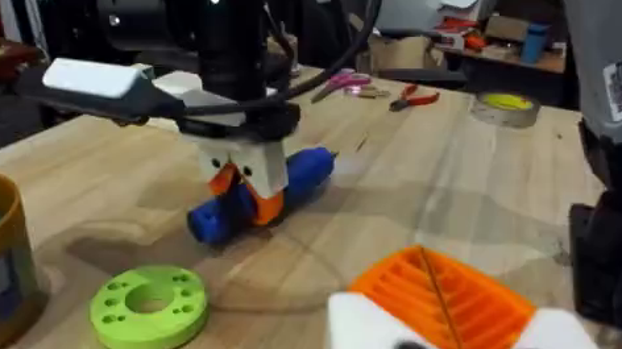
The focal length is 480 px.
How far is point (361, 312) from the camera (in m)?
0.127
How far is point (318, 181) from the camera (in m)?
0.565
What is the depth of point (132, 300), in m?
0.385
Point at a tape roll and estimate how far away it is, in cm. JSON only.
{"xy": [508, 109], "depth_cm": 78.5}
